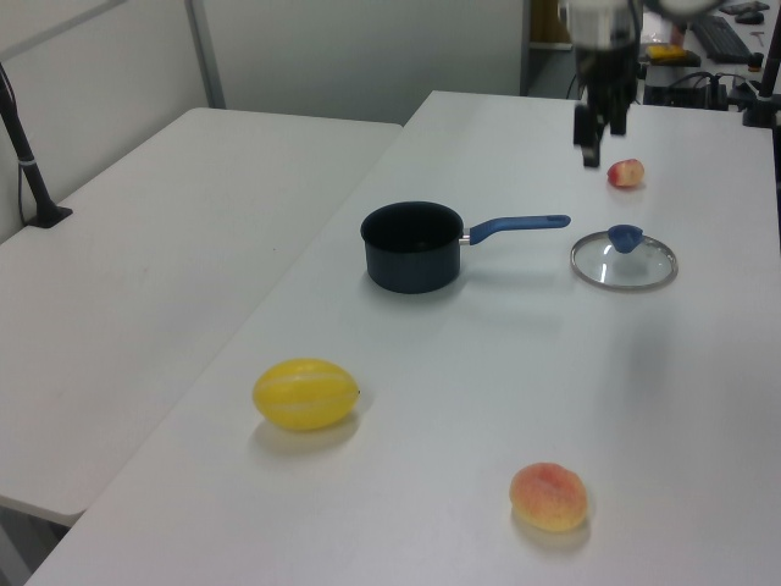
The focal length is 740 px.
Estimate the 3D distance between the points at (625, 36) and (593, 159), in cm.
16.2
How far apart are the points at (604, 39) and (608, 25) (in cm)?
1.8
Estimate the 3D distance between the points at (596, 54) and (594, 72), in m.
0.023
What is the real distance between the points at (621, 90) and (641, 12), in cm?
10.9
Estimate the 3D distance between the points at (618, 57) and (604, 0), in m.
0.077
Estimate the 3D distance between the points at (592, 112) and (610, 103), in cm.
4.7
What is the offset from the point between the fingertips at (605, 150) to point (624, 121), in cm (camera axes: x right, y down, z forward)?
2.7, -4.2, 0.5
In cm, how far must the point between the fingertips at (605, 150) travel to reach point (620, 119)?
5.1
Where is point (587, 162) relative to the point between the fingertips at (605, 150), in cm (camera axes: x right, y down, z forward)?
-3.5, 2.3, -3.7
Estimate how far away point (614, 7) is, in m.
0.869
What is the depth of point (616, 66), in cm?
92.1
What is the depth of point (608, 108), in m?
0.963
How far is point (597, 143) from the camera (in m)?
0.970
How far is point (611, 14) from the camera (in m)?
0.874
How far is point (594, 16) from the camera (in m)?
0.881
